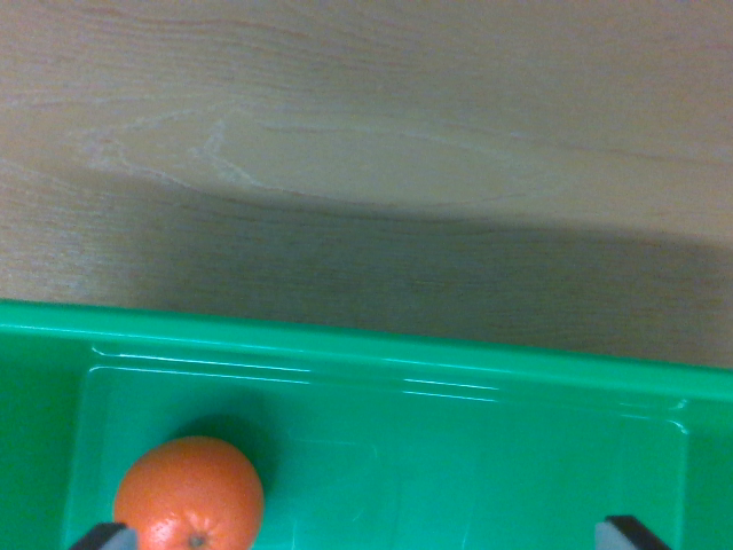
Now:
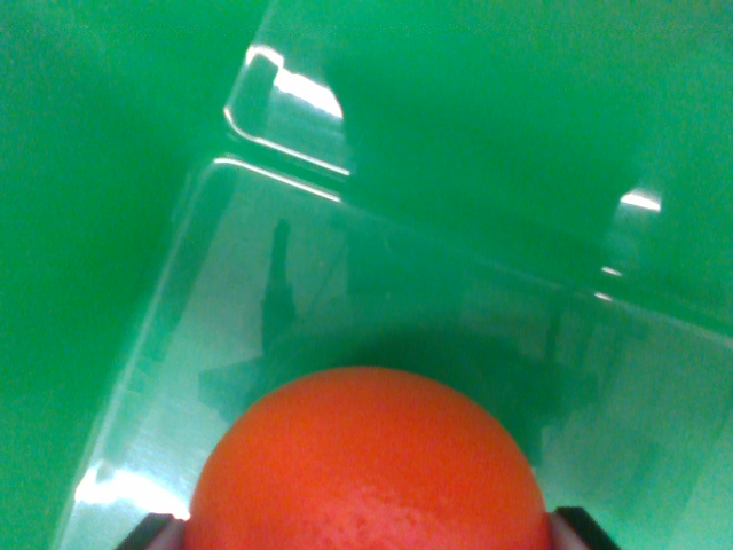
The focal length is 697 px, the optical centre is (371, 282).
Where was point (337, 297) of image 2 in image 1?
[162, 413]
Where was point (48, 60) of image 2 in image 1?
[19, 364]
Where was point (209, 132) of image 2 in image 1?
[86, 358]
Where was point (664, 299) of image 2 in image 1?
[302, 374]
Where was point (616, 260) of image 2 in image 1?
[277, 364]
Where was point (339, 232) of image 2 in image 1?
[156, 384]
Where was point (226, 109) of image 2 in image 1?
[92, 347]
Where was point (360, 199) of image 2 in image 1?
[162, 367]
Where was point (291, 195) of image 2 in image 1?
[131, 374]
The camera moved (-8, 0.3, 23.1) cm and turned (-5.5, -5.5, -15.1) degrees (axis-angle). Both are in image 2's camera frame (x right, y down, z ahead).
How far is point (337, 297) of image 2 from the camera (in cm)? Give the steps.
Same point in image 1: (162, 413)
Lens distortion: small
Corrected for the turn = (162, 413) rotated by (5.5, 5.5, 15.1) degrees = (217, 295)
Disparity in x = 217 - 337 = -120 px
Pixels from centre = 217 - 371 = -154 px
Depth = (focal length * move right - pixels from centre * move ahead) / disparity = (697 * (-8) - (-154) * 23.1) / (-120) = (-5576 - (-3557.4)) / (-120) = -2018.6 / (-120) = 16.8 cm
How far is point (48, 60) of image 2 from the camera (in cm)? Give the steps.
Same point in image 1: (19, 364)
Lens distortion: small
Corrected for the turn = (19, 364) rotated by (5.5, 5.5, 15.1) degrees = (99, 214)
Disparity in y = 214 - 60 = 154 px
Pixels from centre = 214 - 282 = -68 px
Depth = (focal length * move down - pixels from centre * move ahead) / disparity = (697 * 0.3 - (-68) * 23.1) / 154 = (209.1 - (-1570.8)) / 154 = 1779.9 / 154 = 11.6 cm
